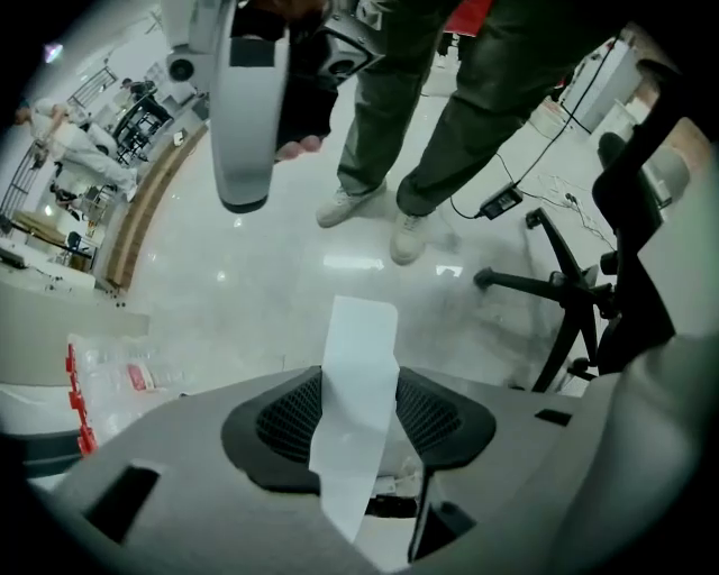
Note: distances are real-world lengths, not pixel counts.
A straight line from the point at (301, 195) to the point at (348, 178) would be 24 cm long.
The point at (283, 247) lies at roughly 56 cm from the camera.
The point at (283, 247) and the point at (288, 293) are 17 cm apart.
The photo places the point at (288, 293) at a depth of 53 cm.
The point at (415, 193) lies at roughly 43 cm from the camera.
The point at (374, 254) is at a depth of 52 cm.
